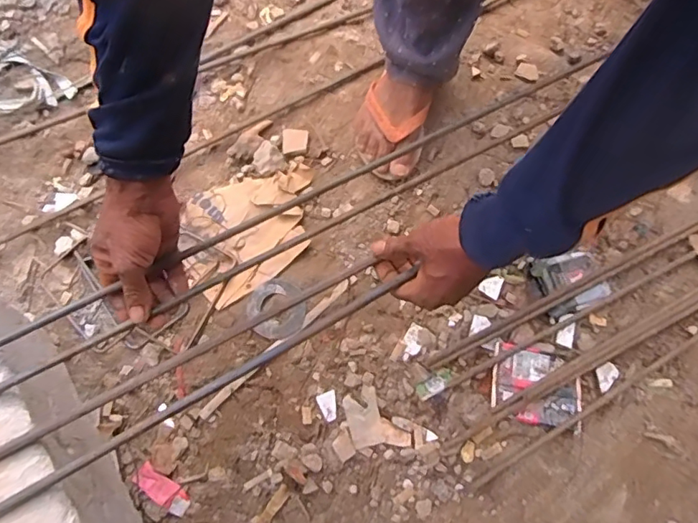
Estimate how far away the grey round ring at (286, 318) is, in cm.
68.1
